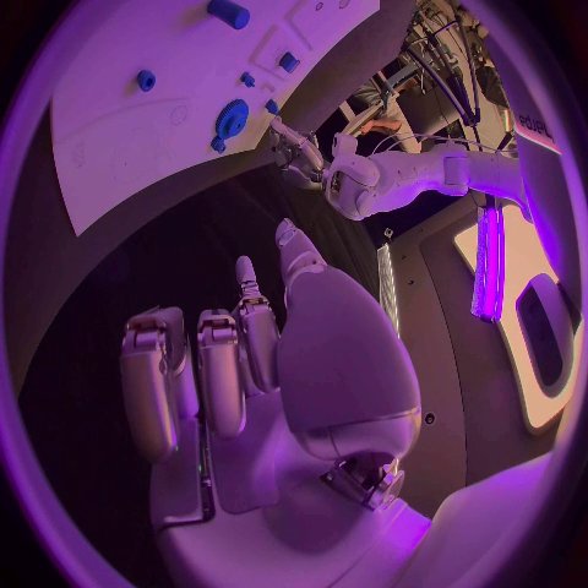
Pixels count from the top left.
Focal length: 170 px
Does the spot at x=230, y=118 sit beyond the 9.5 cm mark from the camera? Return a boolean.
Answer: true
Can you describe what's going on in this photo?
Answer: A robot's hand fills the lower part of a round, wide-angle view lit with purple light. Another robot arm reaches in from the right towards a pale table with several small parts on it. Cables and equipment can be seen in the background at the upper right.
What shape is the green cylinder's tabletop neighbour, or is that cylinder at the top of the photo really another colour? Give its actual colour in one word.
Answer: Blue
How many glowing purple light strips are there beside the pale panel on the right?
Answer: Just one
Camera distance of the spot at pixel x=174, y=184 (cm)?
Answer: Roughly 23.7 cm from the viewpoint.
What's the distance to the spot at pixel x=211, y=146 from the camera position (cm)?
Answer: That's 22.8 cm.
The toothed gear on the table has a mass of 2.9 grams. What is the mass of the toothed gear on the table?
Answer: The toothed gear has a mass of 2.9 grams.
